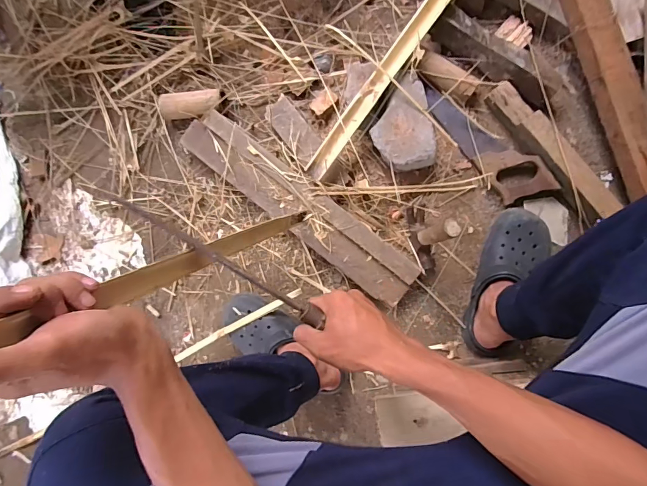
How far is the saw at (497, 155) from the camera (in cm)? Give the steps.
Edge pixels: (429, 87), (522, 200)
Physical span ≈ 28.6 cm
Span in pixels = √((522 - 429)² + (200 - 87)²) = 146 px
Focal length ≈ 390 px
Depth = focal length × physical span / span in pixels = 390 × 28.6 / 146 = 76.4 cm
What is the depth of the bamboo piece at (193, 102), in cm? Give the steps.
Edge pixels: (158, 108), (220, 101)
Physical span ≈ 13.5 cm
Span in pixels = √((220 - 158)² + (108 - 101)²) = 62 px
Depth = focal length × physical span / span in pixels = 390 × 13.5 / 62 = 84.9 cm
